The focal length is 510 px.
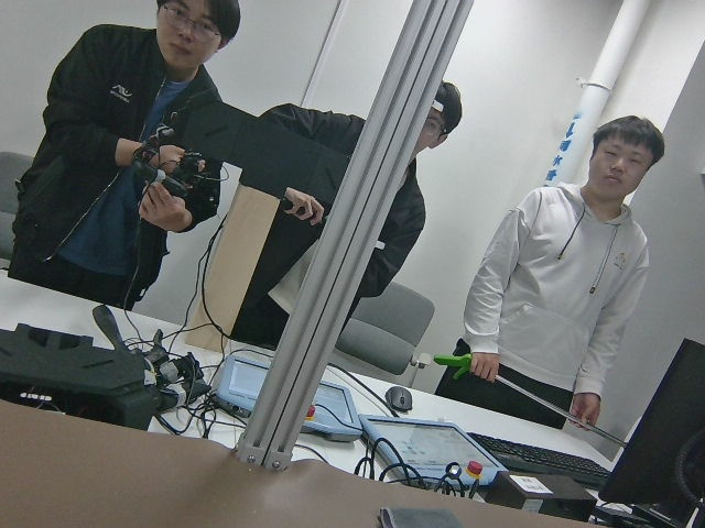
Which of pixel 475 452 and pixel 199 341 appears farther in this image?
pixel 199 341

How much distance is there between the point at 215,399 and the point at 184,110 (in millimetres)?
615

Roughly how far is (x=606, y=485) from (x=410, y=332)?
1.71 metres

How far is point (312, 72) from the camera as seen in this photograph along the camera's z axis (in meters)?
2.39

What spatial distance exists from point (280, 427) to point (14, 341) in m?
0.37

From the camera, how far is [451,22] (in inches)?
23.03

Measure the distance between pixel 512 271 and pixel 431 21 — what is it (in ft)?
4.31

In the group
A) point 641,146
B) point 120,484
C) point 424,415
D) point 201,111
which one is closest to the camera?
point 120,484

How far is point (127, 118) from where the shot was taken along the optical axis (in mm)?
1315

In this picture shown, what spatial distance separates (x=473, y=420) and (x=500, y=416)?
0.584 feet

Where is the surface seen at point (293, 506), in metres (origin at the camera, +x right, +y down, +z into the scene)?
(-0.069, 0.278, 0.593)

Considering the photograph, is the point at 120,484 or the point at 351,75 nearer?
the point at 120,484

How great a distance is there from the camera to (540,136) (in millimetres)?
2727

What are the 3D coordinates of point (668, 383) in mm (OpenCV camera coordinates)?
(531, 196, 861)

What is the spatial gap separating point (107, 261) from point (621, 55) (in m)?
2.37

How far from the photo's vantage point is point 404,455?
1.00 meters

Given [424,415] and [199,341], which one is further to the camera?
[424,415]

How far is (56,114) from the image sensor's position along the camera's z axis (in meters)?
1.26

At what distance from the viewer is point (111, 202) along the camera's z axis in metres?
1.40

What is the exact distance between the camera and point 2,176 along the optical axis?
2026 millimetres

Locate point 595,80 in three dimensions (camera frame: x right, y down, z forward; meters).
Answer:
(1.144, -0.882, 2.416)

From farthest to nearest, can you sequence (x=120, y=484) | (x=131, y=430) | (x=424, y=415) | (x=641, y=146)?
(x=641, y=146)
(x=424, y=415)
(x=131, y=430)
(x=120, y=484)

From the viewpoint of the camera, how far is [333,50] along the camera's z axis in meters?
2.39
